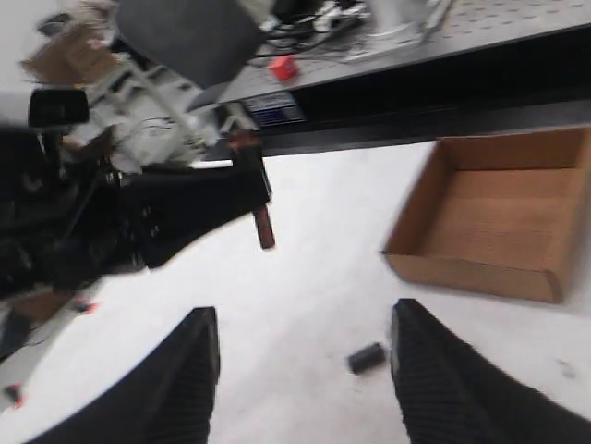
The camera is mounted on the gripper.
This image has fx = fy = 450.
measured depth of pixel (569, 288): 0.36 meters
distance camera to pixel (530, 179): 0.44 meters
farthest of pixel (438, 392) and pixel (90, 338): pixel (90, 338)
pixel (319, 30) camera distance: 0.72 meters
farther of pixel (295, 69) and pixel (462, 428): pixel (295, 69)
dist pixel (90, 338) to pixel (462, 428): 0.66 meters
